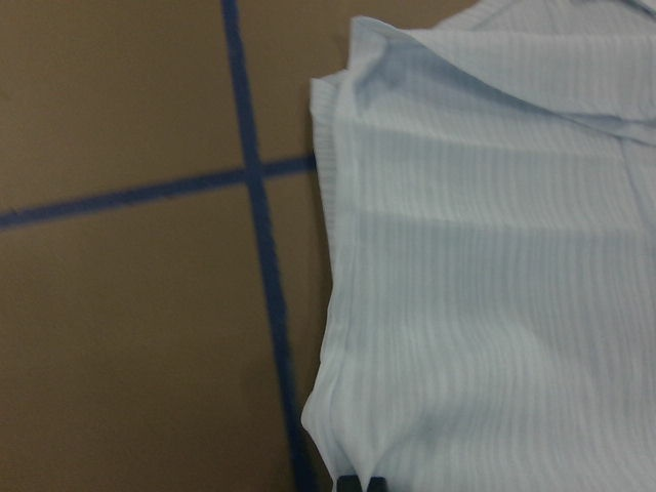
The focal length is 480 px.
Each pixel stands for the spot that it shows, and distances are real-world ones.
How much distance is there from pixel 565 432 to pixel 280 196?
16.7 cm

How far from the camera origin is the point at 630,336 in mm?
218

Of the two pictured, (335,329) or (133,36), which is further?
(133,36)

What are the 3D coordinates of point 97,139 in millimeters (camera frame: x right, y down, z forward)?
(-120, -57, 249)

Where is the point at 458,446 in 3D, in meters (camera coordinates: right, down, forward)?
(0.052, 0.079, 0.192)

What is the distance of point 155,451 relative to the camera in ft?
0.67

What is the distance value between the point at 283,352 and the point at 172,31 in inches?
7.50

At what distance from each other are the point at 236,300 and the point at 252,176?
0.209 ft

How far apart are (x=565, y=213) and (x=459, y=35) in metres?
0.11

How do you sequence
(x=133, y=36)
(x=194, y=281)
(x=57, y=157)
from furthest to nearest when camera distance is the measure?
(x=133, y=36)
(x=57, y=157)
(x=194, y=281)

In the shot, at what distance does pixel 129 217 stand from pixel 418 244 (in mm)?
142

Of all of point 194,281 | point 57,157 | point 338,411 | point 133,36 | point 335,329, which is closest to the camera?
point 338,411

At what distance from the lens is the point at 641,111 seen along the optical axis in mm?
246

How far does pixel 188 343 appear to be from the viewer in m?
0.22

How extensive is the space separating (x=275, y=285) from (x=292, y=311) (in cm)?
1.5

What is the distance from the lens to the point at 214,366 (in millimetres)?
214

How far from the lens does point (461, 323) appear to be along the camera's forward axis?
21.7cm

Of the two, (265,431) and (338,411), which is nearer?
(338,411)

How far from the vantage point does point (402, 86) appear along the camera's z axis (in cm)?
25.2

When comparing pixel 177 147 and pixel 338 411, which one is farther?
pixel 177 147

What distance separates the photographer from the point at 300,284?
0.740 feet

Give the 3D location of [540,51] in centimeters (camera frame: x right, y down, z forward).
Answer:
(11.3, -10.5, 25.3)

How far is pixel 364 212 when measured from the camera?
0.738 ft
